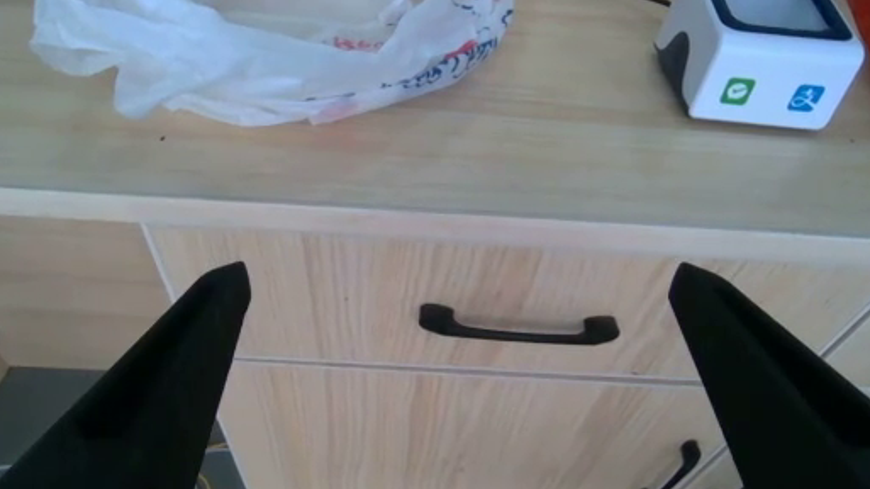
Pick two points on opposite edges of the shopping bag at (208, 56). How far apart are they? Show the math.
Physical size ≈ 26.7 cm
Endpoints: (38, 56), (489, 56)
Size in the image = 489 - 38 = 451 px
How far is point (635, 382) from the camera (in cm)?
42.4
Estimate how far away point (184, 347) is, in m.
0.097
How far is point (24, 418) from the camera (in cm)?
119.6
